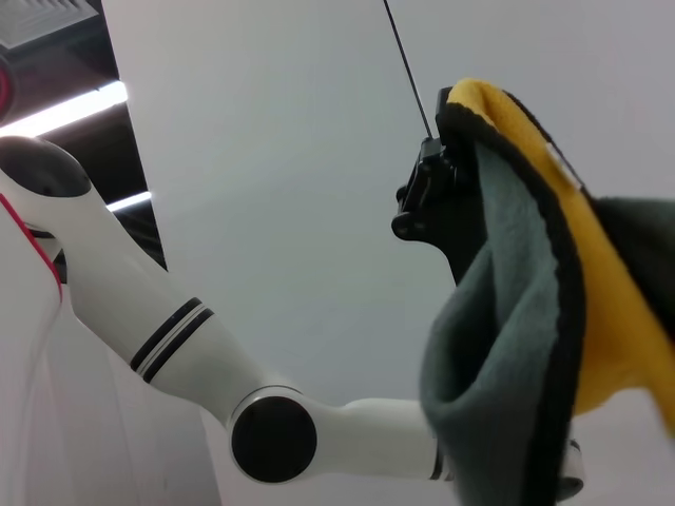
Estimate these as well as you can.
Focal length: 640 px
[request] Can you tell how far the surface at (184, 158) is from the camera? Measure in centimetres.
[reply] 91.9 centimetres.
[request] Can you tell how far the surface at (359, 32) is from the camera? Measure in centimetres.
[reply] 87.8 centimetres.
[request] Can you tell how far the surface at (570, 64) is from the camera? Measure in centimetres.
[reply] 80.4 centimetres.
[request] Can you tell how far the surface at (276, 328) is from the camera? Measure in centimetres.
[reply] 84.5 centimetres.
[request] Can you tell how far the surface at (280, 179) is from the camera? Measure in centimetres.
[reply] 87.8 centimetres.
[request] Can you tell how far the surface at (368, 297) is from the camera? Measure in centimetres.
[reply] 81.9 centimetres.
